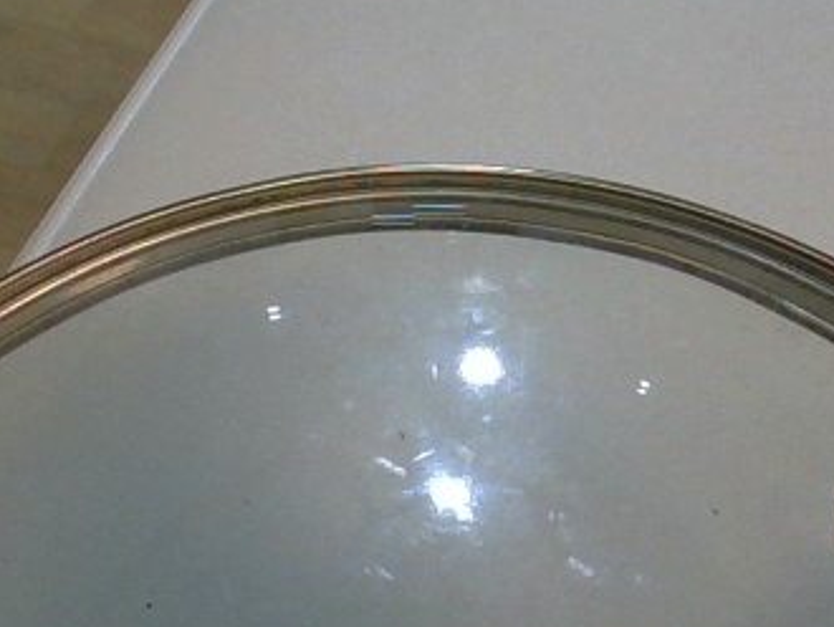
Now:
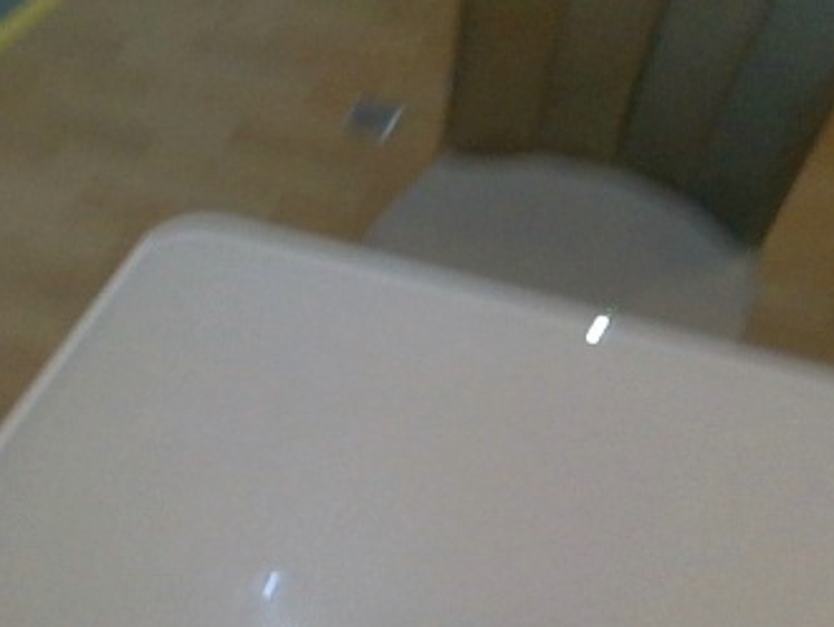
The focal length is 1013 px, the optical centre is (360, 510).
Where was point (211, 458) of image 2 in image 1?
[422, 121]
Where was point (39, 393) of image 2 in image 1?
[198, 30]
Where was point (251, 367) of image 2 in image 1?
out of view
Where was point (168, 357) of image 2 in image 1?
out of view
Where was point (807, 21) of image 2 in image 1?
out of view
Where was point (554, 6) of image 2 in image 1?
out of view
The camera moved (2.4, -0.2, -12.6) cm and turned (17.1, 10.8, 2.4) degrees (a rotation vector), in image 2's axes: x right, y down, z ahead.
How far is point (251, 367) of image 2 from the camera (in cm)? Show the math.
Same point in image 1: out of view, so can't triangulate
Estimated depth ≈ 62.6 cm
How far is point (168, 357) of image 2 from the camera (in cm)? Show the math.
Same point in image 1: out of view, so can't triangulate
Estimated depth ≈ 62.4 cm
